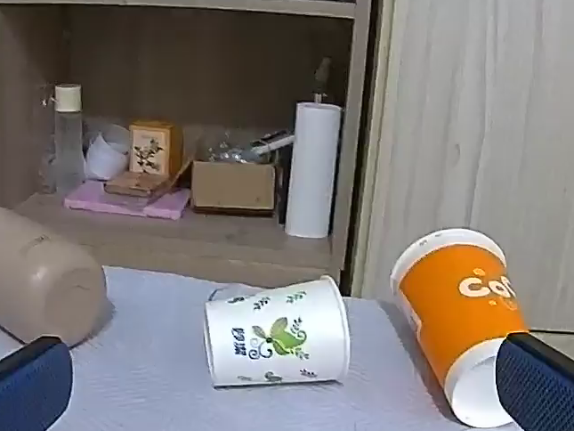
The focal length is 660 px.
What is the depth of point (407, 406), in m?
0.395
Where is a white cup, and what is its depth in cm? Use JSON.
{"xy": [291, 331], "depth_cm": 38.1}
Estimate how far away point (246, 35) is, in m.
1.046
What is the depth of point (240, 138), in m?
1.090
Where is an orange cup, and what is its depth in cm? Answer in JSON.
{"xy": [455, 291], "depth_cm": 41.7}
